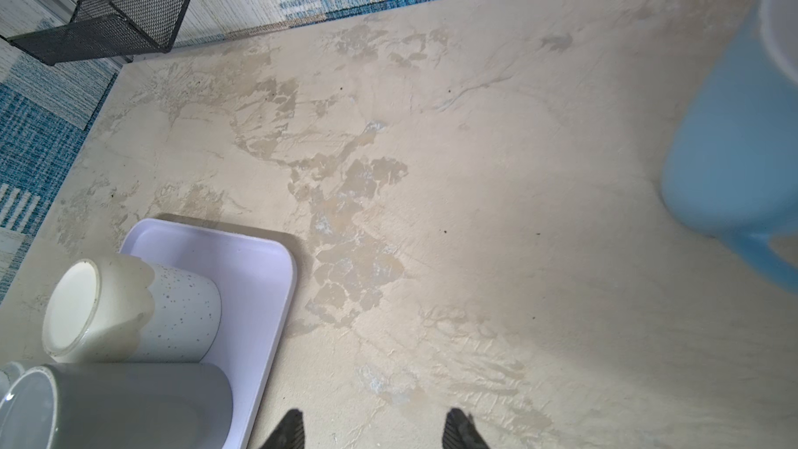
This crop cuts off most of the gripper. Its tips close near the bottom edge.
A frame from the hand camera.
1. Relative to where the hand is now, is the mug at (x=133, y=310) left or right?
Left for the mug at (x=133, y=310).
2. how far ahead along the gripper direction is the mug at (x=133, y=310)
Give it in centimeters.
That'd be 12.1 cm.
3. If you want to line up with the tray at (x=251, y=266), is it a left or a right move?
That's left.
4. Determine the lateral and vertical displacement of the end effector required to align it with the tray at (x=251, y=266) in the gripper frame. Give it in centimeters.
You'd move 11.6 cm to the left and 4.8 cm down.
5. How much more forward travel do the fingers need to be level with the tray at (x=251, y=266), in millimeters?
195 mm along the approach axis.
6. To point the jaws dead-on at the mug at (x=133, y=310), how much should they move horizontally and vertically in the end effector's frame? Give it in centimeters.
Aligning the claw with the mug at (x=133, y=310) in the end effector's frame takes 17.5 cm to the left and 4.3 cm down.
